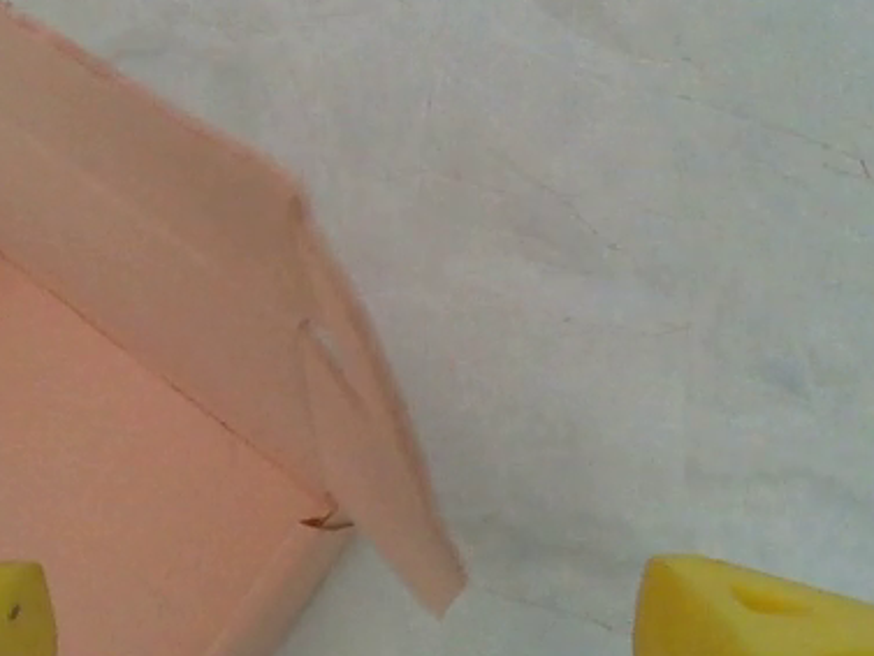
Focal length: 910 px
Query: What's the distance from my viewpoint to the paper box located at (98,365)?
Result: Depth: 27.5 cm.
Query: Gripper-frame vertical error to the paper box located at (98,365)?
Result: It's 7.6 cm down.
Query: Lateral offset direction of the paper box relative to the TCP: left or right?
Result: Left, that's it.
